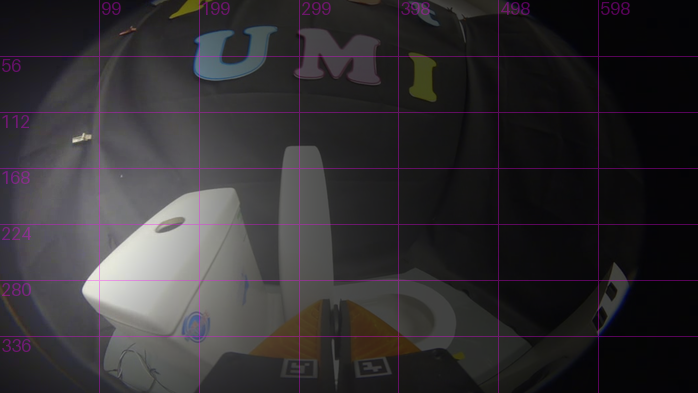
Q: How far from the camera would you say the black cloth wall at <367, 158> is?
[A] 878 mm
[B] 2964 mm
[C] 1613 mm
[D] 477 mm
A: [A] 878 mm
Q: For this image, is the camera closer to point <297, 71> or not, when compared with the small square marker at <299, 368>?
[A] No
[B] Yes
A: [A] No
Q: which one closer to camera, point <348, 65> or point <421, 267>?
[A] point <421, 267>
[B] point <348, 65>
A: [B] point <348, 65>
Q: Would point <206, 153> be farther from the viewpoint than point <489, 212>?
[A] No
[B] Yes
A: [A] No
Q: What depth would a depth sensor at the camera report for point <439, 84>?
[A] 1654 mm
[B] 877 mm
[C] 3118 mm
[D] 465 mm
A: [B] 877 mm
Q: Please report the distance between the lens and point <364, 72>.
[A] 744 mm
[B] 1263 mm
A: [A] 744 mm
